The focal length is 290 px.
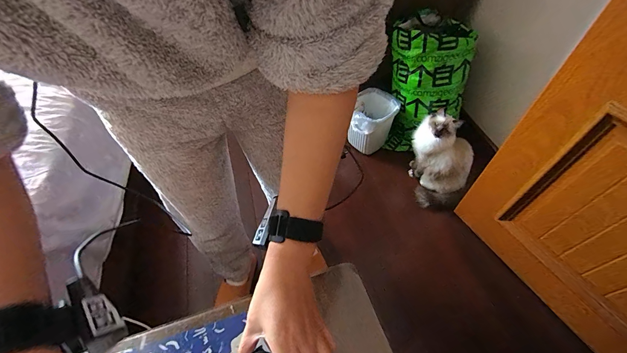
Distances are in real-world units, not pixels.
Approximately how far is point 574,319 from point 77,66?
4.286 ft

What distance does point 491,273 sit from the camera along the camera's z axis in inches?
42.69

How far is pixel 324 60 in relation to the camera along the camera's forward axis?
0.24m

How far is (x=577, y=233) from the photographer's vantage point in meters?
0.81

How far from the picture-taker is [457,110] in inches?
48.73

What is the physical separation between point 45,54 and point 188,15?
9.7cm

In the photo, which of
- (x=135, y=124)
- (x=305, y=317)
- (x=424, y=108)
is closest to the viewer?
(x=305, y=317)

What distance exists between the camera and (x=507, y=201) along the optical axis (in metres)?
0.97

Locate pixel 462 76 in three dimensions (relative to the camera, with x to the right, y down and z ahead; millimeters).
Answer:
(609, -406, 1148)

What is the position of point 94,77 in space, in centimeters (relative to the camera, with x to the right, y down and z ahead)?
(-16.1, -7.3, 21.4)

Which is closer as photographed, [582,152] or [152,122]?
[152,122]

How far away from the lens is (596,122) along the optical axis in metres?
0.66

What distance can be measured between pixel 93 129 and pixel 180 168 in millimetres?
619

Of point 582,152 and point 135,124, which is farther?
point 582,152

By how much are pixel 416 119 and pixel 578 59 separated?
626 mm

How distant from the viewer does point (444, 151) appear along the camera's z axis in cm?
113.9

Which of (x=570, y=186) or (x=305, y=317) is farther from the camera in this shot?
(x=570, y=186)

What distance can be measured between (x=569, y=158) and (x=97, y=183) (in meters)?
1.36

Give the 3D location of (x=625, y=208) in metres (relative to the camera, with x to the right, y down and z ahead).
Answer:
(0.770, 0.079, 0.691)

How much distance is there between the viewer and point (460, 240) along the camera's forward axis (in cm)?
116.4

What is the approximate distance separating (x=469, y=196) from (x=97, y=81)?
1.16 meters

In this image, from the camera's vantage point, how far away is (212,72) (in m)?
0.26

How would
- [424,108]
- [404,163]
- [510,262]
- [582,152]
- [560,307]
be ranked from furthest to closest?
[404,163] → [424,108] → [510,262] → [560,307] → [582,152]
